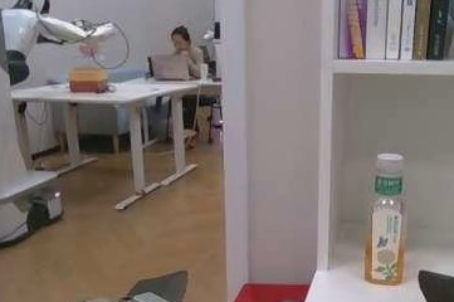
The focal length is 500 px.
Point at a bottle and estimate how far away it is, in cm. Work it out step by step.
Pixel: (386, 237)
Edges: (384, 154), (384, 285)
Size in pixels = 285 - 154 = 131 px
Real size ≈ 20.7 cm
Depth = focal length · real size / size in pixels = 500 · 20.7 / 131 = 79.0 cm
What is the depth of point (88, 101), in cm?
314.9
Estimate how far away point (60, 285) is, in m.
2.288
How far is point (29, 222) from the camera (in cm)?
279.4
